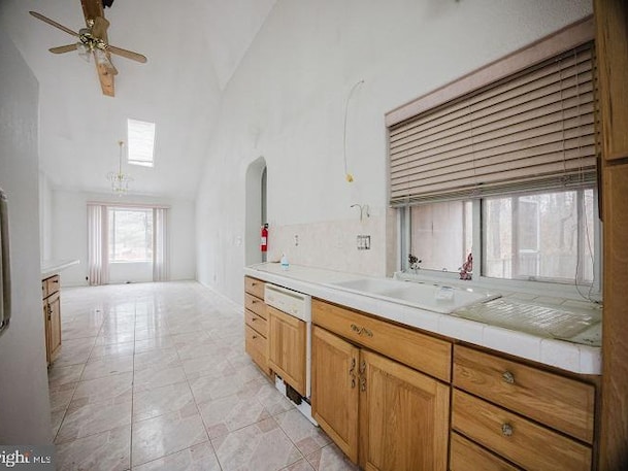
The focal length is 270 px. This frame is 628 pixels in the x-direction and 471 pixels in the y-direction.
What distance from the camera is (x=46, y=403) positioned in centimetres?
130

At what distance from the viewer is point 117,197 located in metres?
7.03

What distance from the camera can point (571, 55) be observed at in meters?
1.11

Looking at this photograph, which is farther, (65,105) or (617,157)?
(65,105)

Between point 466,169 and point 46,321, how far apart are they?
10.8 ft

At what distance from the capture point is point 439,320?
3.15ft

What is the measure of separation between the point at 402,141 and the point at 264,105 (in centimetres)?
238

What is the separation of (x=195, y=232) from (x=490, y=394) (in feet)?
26.7

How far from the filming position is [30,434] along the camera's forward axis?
1091mm

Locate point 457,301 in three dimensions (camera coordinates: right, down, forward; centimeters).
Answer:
(72, 33, 138)

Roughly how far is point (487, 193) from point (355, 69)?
1401 mm

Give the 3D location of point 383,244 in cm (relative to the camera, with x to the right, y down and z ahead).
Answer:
(48, 6, 188)

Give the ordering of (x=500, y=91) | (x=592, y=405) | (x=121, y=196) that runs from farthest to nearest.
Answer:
(x=121, y=196) > (x=500, y=91) > (x=592, y=405)

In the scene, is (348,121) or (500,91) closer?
(500,91)

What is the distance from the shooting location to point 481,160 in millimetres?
1409

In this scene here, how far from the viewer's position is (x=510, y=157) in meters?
1.29

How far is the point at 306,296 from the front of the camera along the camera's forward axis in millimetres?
1663

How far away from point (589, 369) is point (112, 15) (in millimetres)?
5585

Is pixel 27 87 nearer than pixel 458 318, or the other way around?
pixel 458 318

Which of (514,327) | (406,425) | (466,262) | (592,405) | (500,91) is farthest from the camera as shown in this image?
(466,262)

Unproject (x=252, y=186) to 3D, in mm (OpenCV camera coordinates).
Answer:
(-941, -751, 4106)

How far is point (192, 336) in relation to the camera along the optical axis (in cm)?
331

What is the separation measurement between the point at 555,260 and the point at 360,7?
210cm
